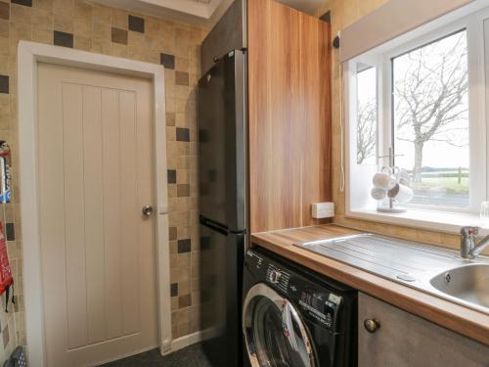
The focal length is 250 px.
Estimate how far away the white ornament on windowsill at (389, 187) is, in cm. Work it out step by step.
Opposite edges: (390, 167), (390, 213)
Physical span: about 27.1 cm
Span in pixels = 213 - 167 = 46 px
Depth = focal length * physical span / span in pixels = 250 * 27.1 / 46 = 147.3 cm
